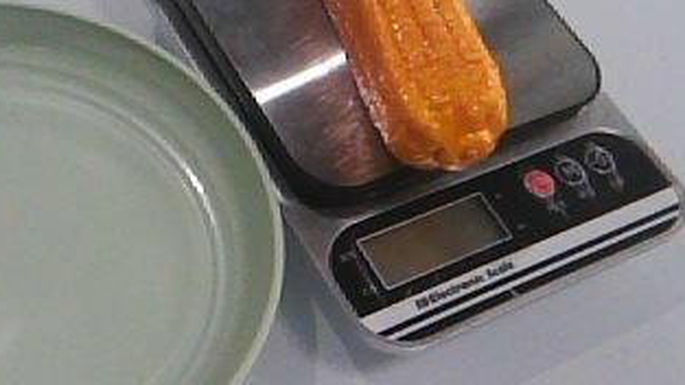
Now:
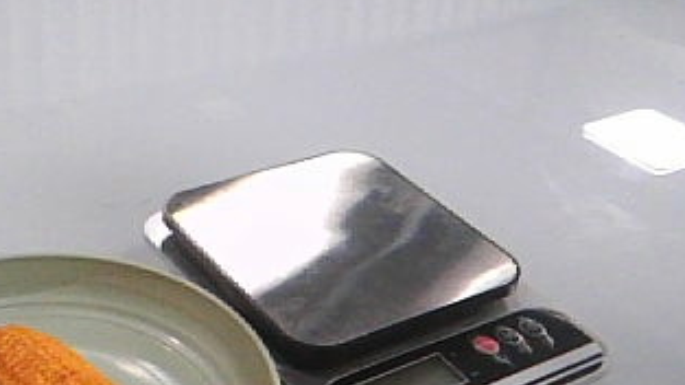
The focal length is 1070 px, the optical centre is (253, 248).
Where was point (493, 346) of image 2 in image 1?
[548, 187]
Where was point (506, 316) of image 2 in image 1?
[571, 140]
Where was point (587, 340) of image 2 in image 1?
[664, 183]
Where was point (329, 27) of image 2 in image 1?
out of view
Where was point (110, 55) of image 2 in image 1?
out of view
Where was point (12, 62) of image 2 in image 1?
out of view
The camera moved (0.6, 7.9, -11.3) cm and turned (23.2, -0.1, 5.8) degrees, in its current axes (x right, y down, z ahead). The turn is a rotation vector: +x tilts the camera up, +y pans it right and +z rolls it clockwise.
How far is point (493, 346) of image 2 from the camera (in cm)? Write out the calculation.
Same point in image 1: (548, 187)
Lens distortion: small
Without the rotation = (548, 187) rotated by (-23.2, 0.1, -5.8) degrees = (581, 603)
Disparity in y = 603 - 346 = 257 px
Pixels from centre = 603 - 248 = 355 px
Depth = (focal length * move down - pixels from centre * move ahead) / disparity = (1070 * 7.9 - 355 * (-11.3)) / 257 = (8453 - (-4011.5)) / 257 = 12464.5 / 257 = 48.5 cm
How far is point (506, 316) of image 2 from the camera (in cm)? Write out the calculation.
Same point in image 1: (571, 140)
Lens distortion: small
Without the rotation = (571, 140) rotated by (-23.2, 0.1, -5.8) degrees = (594, 549)
Disparity in y = 549 - 316 = 233 px
Pixels from centre = 549 - 248 = 301 px
Depth = (focal length * move down - pixels from centre * move ahead) / disparity = (1070 * 7.9 - 301 * (-11.3)) / 233 = (8453 - (-3401.3)) / 233 = 11854.3 / 233 = 50.9 cm
